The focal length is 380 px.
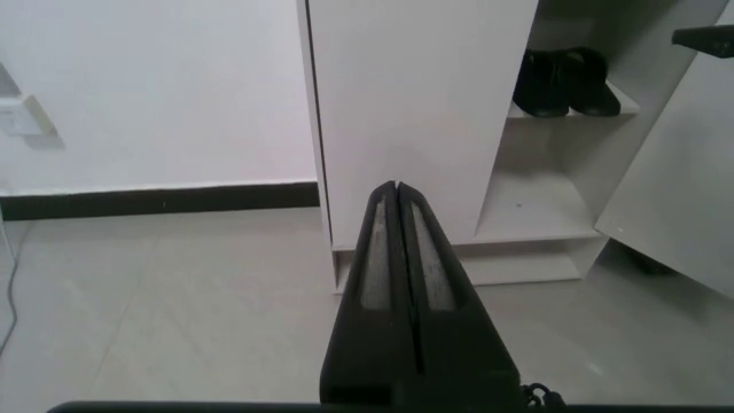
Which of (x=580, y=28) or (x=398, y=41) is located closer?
(x=398, y=41)

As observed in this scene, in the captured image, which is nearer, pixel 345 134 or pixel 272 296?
pixel 345 134

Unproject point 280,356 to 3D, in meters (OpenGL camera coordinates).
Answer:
(-0.143, -0.244, -0.635)

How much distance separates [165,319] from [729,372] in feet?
3.23

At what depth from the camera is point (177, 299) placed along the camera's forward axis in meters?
0.70

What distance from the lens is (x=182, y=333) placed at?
66.1cm

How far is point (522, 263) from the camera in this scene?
754 mm

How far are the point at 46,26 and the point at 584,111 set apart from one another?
33.15 inches

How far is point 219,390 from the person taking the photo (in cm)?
59.5

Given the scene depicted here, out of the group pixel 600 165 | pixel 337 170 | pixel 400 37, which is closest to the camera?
pixel 400 37

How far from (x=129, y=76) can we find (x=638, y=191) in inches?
33.85

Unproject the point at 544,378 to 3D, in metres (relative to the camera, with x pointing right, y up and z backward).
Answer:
(0.298, -0.275, -0.616)

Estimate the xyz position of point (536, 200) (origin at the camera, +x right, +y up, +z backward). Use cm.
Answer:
(31.5, 2.3, -68.5)

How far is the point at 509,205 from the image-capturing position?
67.8cm

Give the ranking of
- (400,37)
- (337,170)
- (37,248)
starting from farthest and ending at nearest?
(37,248) → (337,170) → (400,37)

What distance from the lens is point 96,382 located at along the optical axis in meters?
0.60

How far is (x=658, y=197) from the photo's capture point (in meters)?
0.54

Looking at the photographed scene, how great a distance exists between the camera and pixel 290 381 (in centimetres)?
60.6

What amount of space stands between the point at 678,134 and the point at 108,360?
36.69 inches

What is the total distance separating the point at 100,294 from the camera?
28.00 inches

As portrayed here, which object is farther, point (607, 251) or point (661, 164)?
point (607, 251)

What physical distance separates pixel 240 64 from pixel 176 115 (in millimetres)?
166

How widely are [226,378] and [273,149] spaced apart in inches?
17.08
